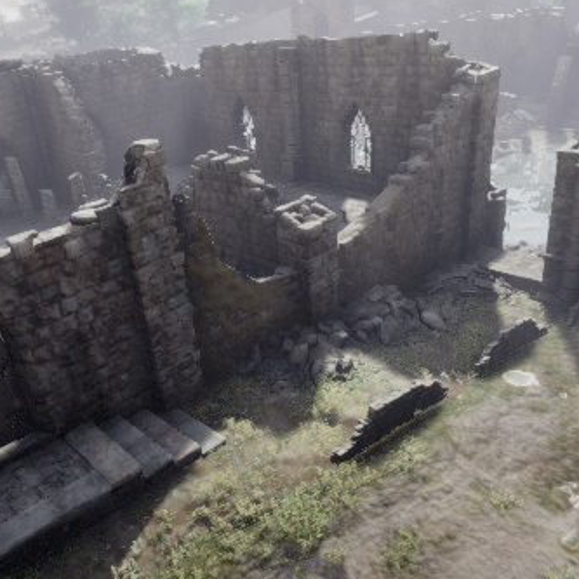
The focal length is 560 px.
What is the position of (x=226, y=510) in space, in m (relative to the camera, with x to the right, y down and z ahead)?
(-1.35, 4.68, 11.78)

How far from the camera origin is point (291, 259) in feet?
57.2

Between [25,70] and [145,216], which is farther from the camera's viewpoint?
[25,70]

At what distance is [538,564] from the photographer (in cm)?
1028

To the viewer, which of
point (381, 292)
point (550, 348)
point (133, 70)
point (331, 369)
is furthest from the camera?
point (133, 70)

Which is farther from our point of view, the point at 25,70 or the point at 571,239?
the point at 25,70

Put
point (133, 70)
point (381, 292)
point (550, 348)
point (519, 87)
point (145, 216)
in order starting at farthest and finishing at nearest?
point (519, 87) → point (133, 70) → point (381, 292) → point (550, 348) → point (145, 216)

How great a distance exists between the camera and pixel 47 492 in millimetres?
11522

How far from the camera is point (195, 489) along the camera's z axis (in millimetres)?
12342

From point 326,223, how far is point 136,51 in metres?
27.0

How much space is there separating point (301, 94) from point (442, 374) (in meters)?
17.4

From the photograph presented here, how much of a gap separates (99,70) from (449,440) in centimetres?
2762

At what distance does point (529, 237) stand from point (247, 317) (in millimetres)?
23596

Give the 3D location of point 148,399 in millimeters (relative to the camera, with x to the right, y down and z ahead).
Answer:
(-3744, 2884, 14523)

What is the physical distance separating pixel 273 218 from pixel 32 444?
9.60 m

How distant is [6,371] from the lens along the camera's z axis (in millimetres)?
11949

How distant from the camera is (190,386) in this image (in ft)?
49.3

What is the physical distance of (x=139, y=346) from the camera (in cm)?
1388

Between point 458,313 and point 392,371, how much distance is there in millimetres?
4946

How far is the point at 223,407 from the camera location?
1500 cm

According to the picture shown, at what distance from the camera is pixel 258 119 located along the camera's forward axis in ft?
102

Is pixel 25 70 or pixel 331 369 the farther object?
pixel 25 70

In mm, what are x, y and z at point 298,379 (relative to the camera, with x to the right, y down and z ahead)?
(214, 2575, 15946)
